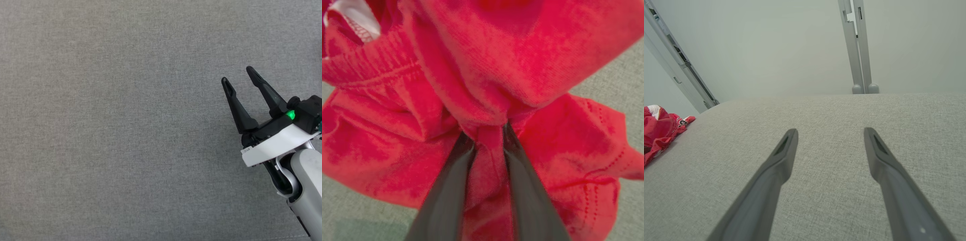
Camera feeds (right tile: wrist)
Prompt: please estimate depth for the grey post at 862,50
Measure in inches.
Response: About 22.4 in.

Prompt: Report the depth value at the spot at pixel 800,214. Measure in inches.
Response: About 6.4 in.

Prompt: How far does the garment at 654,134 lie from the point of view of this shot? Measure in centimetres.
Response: About 42.0 cm.

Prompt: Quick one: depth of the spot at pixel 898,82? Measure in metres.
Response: About 0.570 m.

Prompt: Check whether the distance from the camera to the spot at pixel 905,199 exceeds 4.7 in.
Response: No.

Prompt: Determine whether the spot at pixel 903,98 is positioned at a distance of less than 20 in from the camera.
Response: Yes.

